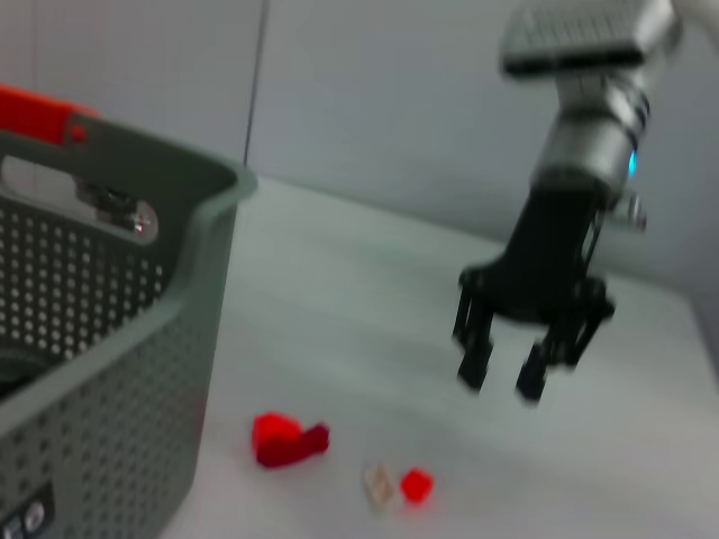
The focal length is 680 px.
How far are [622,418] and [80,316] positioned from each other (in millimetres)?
418

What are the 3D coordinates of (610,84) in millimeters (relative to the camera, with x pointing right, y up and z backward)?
(164, 120, -437)

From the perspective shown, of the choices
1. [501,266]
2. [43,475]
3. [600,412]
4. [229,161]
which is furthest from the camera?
[600,412]

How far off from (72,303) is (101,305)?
22 millimetres

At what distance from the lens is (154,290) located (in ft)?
1.29

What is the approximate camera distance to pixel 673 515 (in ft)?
1.50

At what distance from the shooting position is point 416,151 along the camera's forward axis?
0.87 meters

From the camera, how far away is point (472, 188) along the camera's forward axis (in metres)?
0.87

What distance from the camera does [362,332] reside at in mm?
605

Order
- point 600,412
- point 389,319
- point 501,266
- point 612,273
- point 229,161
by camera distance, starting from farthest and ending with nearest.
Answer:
point 612,273 > point 389,319 > point 600,412 > point 501,266 > point 229,161

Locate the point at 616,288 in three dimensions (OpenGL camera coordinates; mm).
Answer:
(309, -16, -807)

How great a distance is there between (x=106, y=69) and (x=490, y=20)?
457mm

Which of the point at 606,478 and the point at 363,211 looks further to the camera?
the point at 363,211

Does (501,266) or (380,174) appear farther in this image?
(380,174)

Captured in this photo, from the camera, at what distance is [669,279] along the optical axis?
84.8cm

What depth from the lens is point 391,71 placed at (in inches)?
33.01

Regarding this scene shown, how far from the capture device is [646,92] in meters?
0.44

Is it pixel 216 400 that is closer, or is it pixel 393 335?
pixel 216 400

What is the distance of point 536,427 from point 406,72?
48.4cm

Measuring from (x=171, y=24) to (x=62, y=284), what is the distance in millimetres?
466

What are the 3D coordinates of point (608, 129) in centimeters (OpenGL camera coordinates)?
(16.2, 9.2, -43.7)

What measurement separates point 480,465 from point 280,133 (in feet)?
1.87

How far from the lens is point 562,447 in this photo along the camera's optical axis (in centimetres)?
50.4
